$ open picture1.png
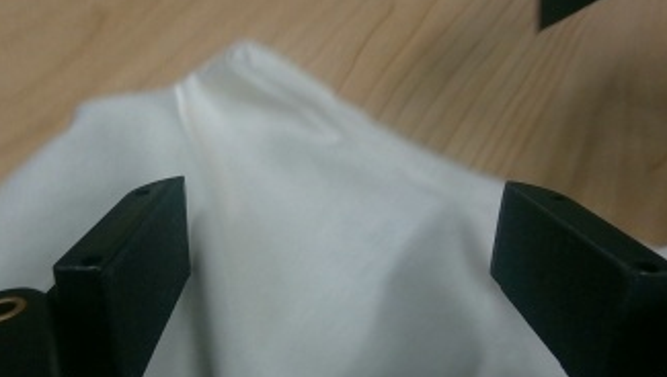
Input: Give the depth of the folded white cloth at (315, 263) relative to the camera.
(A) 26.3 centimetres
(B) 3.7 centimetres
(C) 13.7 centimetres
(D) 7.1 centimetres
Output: C
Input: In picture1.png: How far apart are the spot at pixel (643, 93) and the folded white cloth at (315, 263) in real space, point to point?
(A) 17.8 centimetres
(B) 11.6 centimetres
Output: A
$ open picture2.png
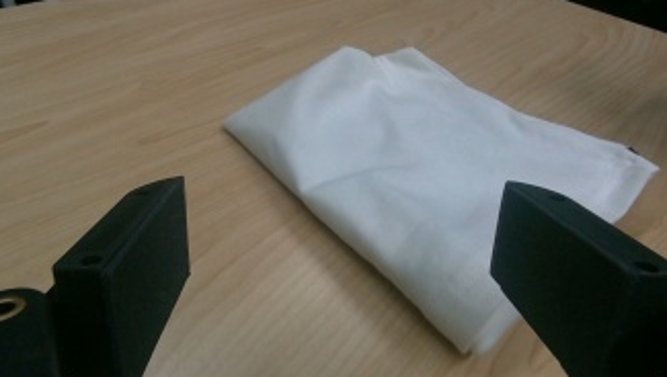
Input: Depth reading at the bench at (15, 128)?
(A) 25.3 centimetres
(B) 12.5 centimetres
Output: A
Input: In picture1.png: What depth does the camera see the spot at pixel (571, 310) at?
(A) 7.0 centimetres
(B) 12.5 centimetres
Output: A
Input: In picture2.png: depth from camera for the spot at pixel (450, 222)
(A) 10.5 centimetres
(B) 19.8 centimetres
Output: B
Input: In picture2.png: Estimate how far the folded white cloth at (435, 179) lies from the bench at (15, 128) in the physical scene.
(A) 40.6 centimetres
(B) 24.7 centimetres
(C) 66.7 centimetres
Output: B
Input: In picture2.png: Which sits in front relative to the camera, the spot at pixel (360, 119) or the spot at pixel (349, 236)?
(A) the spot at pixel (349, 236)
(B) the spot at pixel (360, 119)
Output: A
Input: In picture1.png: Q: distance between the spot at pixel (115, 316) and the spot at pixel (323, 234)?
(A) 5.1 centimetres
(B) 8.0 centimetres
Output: B
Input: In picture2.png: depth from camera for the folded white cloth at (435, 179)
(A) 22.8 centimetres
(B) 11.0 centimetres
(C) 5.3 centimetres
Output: A
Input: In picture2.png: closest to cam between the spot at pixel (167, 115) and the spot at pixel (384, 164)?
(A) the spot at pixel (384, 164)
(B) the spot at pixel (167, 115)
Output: A
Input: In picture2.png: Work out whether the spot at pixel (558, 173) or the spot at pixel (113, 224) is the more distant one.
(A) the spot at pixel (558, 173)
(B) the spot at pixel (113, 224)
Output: A
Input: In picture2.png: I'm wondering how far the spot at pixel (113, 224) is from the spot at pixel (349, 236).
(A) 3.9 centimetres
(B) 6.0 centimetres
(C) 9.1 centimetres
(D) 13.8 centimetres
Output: D
